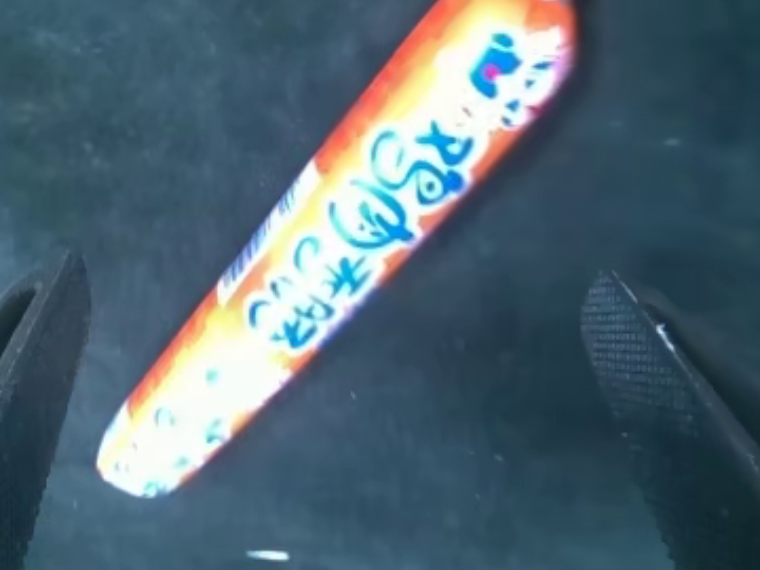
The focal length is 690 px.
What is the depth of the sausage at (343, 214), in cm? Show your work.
Physical size ≈ 2.8 cm
Edges: (299, 177), (402, 264)
Size in the image = sqrt((402 - 299)^2 + (264 - 177)^2) = 135 px
Distance from the camera = focal length * physical size / size in the image = 690 * 2.8 / 135 = 14.3 cm
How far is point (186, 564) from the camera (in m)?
0.253
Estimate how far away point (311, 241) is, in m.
0.142
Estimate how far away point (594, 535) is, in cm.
20.5
